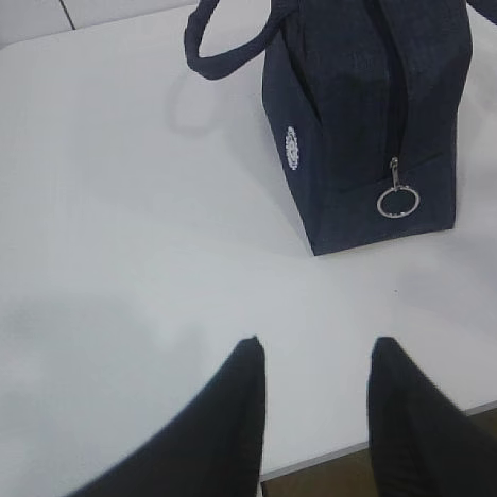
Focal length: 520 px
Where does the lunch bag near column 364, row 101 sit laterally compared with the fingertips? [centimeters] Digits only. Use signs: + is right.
3.0

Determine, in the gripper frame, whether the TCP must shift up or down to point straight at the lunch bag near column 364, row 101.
up

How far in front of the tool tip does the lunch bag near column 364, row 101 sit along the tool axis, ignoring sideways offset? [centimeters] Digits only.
21.7

